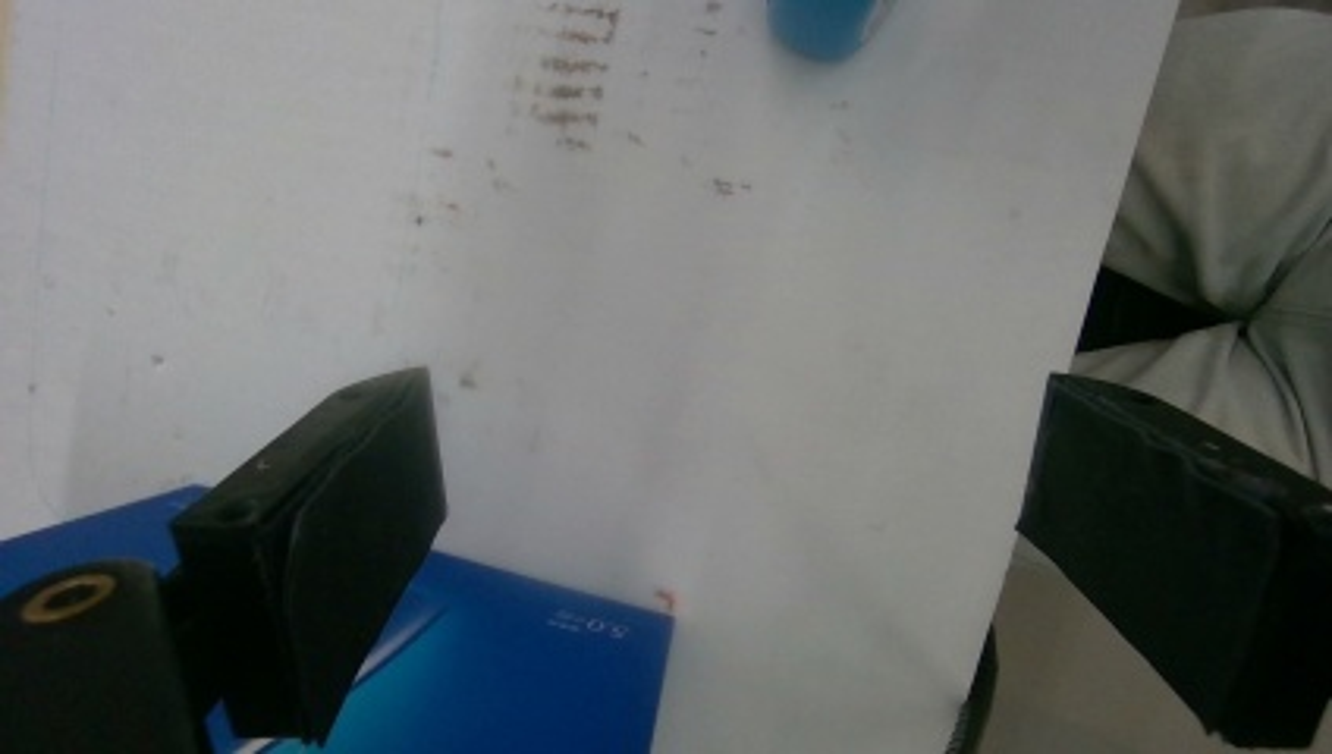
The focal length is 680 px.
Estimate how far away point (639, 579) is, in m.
0.315
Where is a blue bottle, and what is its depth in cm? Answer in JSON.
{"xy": [840, 36], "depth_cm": 26.6}
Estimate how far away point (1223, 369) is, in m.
0.424
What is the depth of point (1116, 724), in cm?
95.1
